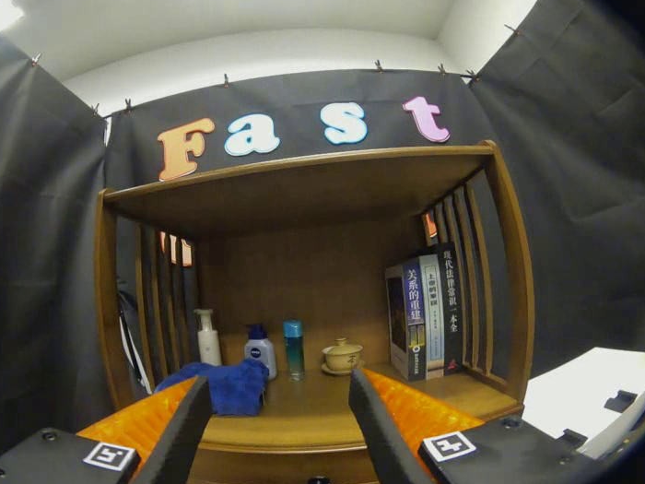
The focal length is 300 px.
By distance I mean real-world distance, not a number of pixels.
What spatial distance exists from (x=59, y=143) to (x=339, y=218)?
4.221 feet

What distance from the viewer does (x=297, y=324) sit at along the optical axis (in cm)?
61.0

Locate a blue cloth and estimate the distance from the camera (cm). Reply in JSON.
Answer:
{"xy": [228, 386], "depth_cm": 40.0}

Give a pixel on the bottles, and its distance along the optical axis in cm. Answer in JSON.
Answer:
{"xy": [259, 350], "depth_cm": 59.9}

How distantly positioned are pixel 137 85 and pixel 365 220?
220.5 centimetres

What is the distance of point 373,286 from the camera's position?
703 millimetres

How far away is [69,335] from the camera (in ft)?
2.54

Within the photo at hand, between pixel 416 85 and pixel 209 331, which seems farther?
pixel 416 85

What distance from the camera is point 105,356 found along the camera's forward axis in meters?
0.30

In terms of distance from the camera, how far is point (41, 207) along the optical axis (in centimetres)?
76.0

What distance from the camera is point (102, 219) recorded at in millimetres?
350

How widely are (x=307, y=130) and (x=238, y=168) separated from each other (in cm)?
97.9

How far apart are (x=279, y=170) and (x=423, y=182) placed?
23.7cm

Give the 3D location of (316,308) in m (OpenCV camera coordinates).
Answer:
(-0.011, 0.179, 0.696)

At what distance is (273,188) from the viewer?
0.43m

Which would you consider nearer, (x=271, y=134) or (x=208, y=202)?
(x=208, y=202)

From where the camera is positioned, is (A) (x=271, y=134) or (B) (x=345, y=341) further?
(A) (x=271, y=134)

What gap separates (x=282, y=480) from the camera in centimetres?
30.6

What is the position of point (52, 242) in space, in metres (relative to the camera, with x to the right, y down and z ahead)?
(-1.007, -0.012, 0.798)
